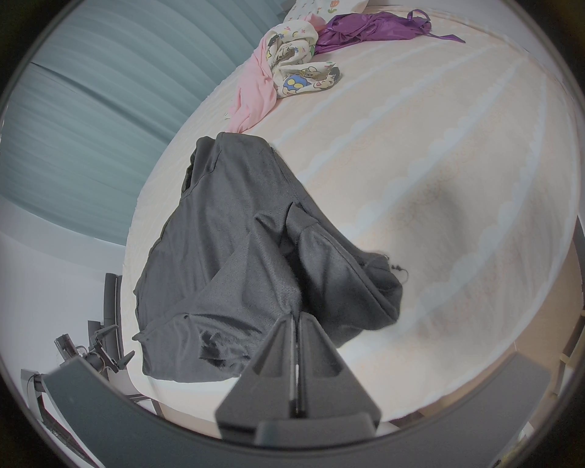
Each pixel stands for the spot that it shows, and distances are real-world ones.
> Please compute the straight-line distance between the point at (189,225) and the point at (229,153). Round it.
5 inches
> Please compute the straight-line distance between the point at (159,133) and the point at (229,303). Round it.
66 inches
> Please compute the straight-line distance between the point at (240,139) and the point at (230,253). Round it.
6 inches
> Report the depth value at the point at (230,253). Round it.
I'd say 7 inches.
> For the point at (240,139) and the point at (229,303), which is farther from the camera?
That would be the point at (240,139).
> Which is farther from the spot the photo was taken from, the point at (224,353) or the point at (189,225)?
The point at (189,225) is farther.
